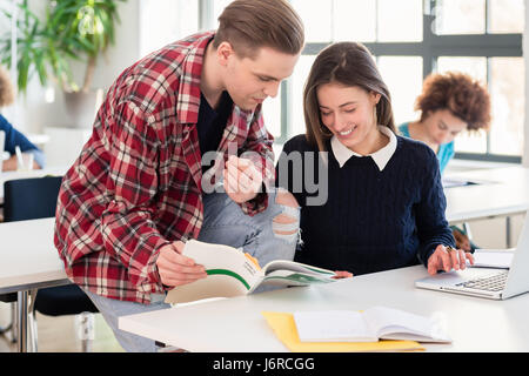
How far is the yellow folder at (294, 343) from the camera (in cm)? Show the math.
Edge pixels: (263, 314), (423, 350)
True size ≈ 26.1 cm
Size in the image = √((423 − 263)² + (350 − 314)²) = 164 px
Focal length ≈ 810 px
Distance = focal length × true size / size in the image = 810 × 26.1 / 164 = 128.9 cm
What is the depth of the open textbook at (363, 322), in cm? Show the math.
Edge pixels: (295, 323), (446, 325)
True size ≈ 25.1 cm
Size in the image = √((446 − 295)² + (325 − 323)²) = 151 px
Distance = focal length × true size / size in the image = 810 × 25.1 / 151 = 134.6 cm
